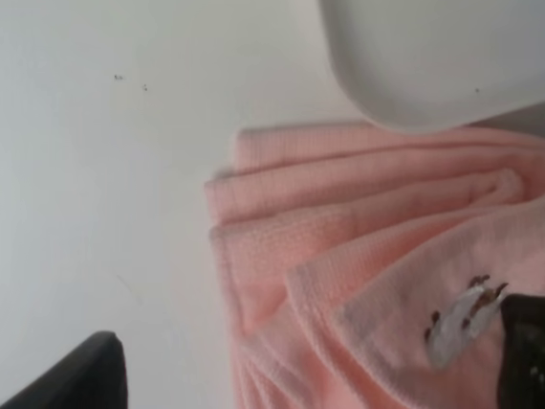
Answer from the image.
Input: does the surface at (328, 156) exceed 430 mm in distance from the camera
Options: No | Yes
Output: No
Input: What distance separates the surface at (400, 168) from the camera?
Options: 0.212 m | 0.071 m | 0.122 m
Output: 0.212 m
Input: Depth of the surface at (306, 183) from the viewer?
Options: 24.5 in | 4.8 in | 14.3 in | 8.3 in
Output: 8.3 in
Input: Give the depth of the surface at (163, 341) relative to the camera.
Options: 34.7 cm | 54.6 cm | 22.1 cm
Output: 22.1 cm
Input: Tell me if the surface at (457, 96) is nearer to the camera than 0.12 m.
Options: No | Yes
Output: No
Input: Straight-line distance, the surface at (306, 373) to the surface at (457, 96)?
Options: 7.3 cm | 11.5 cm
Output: 11.5 cm
